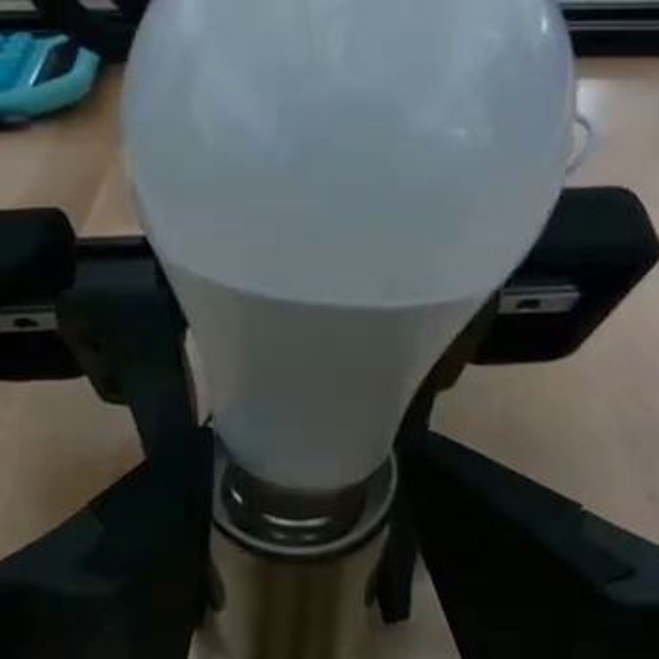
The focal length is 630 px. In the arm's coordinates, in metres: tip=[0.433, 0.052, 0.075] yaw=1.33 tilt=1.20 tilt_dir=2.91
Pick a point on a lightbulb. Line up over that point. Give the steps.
Lightbulb: pixel (348, 125)
Where the gripper would land: (299, 651)
Offset right in the picture ≈ -0.001 m
Offset up in the picture ≈ -0.014 m (measured parallel to the ground, though from here the point appears above the landing spot)
Picture right, in the arm's axes = (cos(yaw), sin(yaw)) = (cos(1.33), sin(1.33)) = (0.238, 0.971)
Picture up, in the arm's axes = (-sin(yaw), cos(yaw)) = (-0.971, 0.238)
Move = offset right × picture right + offset up × picture up = -0.001 × (0.238, 0.971) + (-0.014) × (-0.971, 0.238) = (0.013, -0.004) m
Target = tip + move = (0.433, 0.052) + (0.013, -0.004) = (0.446, 0.048) m
Distance to move = √(0.013² + (-0.004)²) = 0.014 m
Lined up already (within 0.02 m)? 0.014 < 0.02, so yes
